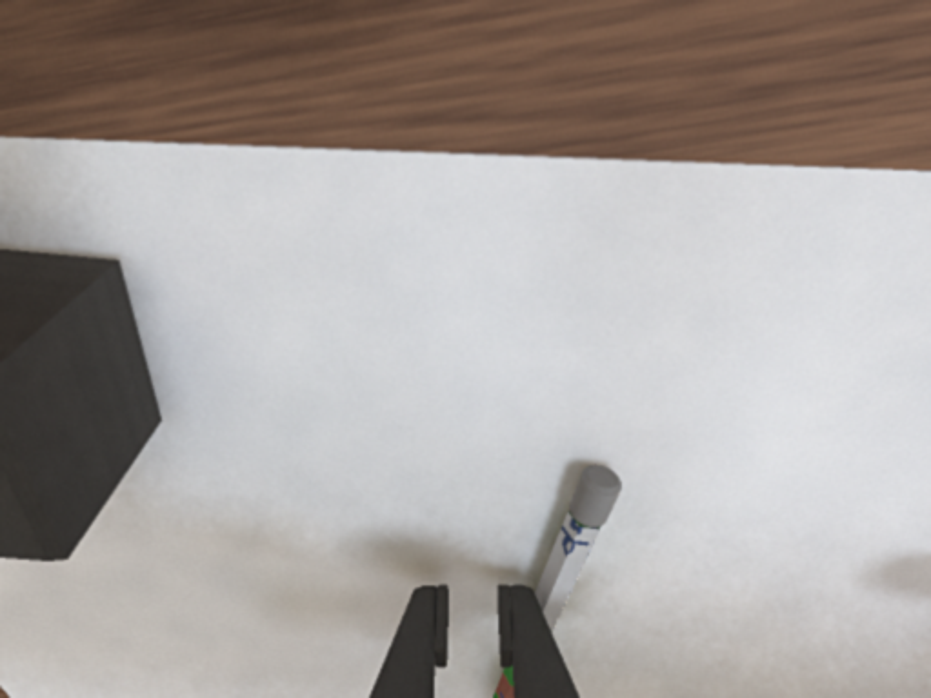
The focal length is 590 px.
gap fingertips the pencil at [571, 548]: 2.8 centimetres
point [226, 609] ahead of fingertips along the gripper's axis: 0.5 centimetres
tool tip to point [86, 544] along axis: 0.6 centimetres
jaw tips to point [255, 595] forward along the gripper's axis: 0.5 centimetres
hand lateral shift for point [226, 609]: 5.9 centimetres to the left
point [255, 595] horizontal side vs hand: Left
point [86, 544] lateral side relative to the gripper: Left
